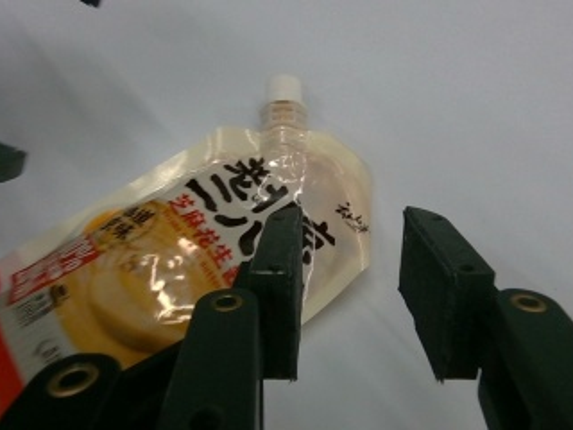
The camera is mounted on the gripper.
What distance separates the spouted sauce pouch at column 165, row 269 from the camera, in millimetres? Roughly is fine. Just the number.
137
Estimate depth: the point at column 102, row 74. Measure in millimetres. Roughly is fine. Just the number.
219
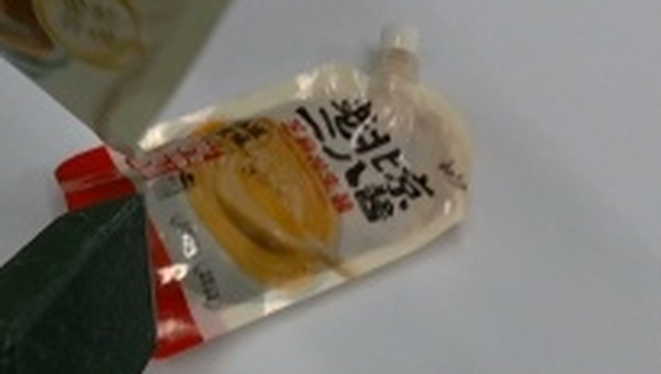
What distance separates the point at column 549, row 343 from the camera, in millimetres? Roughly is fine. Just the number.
254
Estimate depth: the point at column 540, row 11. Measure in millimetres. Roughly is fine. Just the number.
361
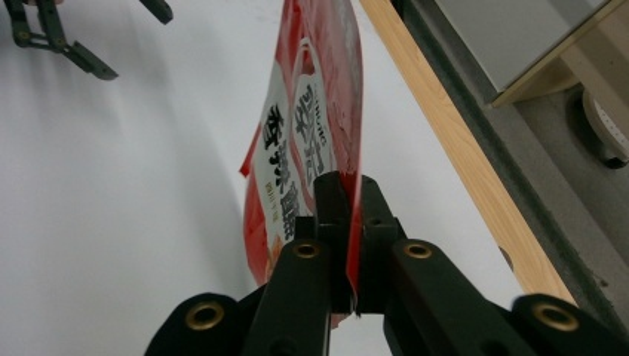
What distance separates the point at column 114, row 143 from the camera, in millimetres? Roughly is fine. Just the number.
330
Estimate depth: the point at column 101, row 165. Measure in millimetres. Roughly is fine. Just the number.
316
